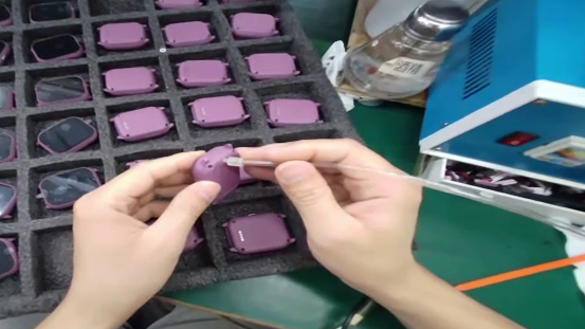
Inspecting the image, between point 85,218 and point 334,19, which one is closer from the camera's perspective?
point 85,218

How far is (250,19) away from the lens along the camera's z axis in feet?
1.216

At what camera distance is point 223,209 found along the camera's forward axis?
27.6cm

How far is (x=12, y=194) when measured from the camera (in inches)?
8.72

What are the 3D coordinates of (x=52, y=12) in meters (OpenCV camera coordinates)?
(-0.244, -0.213, 0.308)

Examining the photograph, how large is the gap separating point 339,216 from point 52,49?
0.329 metres

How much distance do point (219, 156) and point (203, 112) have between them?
0.358 ft

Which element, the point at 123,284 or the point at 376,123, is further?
the point at 376,123

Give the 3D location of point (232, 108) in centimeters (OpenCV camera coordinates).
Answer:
(-5.4, -6.8, 31.3)

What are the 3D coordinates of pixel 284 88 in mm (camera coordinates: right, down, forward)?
(-10, -99, 357)

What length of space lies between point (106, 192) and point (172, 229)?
0.048 m

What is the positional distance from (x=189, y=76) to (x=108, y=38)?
0.105 metres

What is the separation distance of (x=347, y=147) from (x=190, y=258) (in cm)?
15.7

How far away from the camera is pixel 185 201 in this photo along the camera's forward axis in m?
0.198

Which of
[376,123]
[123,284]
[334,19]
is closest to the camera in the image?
[123,284]

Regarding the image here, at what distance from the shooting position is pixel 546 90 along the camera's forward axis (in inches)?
10.28

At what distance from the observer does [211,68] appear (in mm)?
328

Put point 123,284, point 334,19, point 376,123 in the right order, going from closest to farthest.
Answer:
point 123,284
point 376,123
point 334,19

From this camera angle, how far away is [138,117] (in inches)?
11.08

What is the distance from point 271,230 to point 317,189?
85 millimetres

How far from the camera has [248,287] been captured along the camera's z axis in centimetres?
28.8

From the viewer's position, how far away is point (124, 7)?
35.3 centimetres
